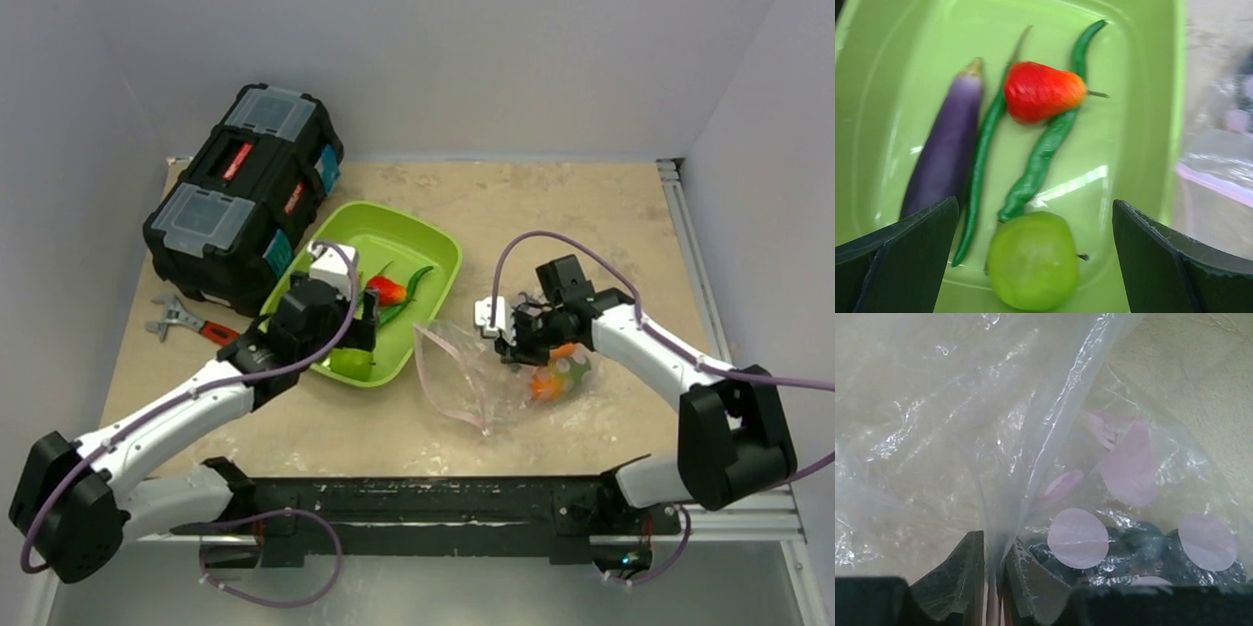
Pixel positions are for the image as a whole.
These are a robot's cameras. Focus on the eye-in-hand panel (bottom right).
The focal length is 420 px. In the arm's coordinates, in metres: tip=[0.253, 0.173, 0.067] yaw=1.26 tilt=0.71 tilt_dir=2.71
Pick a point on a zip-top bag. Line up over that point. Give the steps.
Zip-top bag: at (903, 371)
Going straight down, the gripper lands at: (980, 503)
Error right in the image ~ -0.037 m
Error up in the image ~ 0.065 m
Image right, in the arm's axes = (cos(yaw), sin(yaw)) = (cos(1.26), sin(1.26)) = (0.306, 0.952)
Image up, in the arm's axes = (-sin(yaw), cos(yaw)) = (-0.952, 0.306)
Move = error right * image right + error up * image up = -0.037 * (0.306, 0.952) + 0.065 * (-0.952, 0.306) = (-0.073, -0.015) m
New position = tip + move = (0.253, 0.173) + (-0.073, -0.015) = (0.180, 0.158) m
Length of the move = sqrt((-0.073)**2 + (-0.015)**2) = 0.075 m
Already lined up (within 0.02 m)? 0.075 >= 0.02, so no
